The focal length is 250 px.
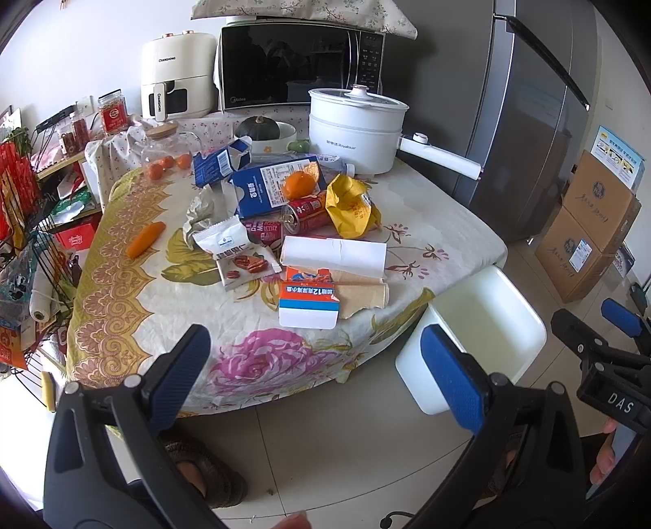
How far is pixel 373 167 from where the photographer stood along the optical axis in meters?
0.519

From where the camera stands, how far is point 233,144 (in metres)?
0.404

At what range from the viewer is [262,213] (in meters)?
0.396

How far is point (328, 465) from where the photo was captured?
374 millimetres

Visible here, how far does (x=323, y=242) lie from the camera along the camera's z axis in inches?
11.47

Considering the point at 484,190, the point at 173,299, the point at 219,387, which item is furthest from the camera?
the point at 484,190

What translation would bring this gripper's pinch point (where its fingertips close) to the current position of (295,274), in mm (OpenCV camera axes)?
(-22, -13, 161)

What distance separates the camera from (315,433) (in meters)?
0.425

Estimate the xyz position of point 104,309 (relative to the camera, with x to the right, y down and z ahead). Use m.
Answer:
(-0.289, 0.073, 0.249)

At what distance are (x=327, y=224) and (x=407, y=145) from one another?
0.292 metres

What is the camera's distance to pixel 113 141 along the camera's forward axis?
0.508m

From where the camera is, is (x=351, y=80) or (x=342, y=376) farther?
(x=351, y=80)

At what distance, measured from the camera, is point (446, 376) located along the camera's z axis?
3.13 inches

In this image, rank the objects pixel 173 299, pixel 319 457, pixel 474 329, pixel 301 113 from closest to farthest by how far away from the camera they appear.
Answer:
pixel 173 299
pixel 319 457
pixel 474 329
pixel 301 113

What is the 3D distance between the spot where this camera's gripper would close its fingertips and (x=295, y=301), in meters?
0.148

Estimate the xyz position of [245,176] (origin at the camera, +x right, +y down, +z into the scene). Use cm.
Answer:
(-11.7, -13.6, 40.1)

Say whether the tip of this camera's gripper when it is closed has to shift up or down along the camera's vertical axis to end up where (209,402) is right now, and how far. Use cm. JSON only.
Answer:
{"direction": "down", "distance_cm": 16.3}

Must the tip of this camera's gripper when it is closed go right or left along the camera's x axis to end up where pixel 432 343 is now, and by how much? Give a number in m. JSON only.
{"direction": "right", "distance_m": 0.051}

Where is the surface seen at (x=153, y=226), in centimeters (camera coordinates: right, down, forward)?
(-27.0, -5.1, 35.6)

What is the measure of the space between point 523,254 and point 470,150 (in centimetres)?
68.7

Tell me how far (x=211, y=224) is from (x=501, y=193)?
78.2cm

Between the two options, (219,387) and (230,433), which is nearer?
(219,387)

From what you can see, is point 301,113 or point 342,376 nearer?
point 342,376

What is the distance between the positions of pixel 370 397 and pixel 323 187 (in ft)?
1.483

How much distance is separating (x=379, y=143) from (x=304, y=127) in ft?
0.976

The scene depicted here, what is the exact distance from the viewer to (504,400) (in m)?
0.051

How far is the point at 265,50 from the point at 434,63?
0.503 meters
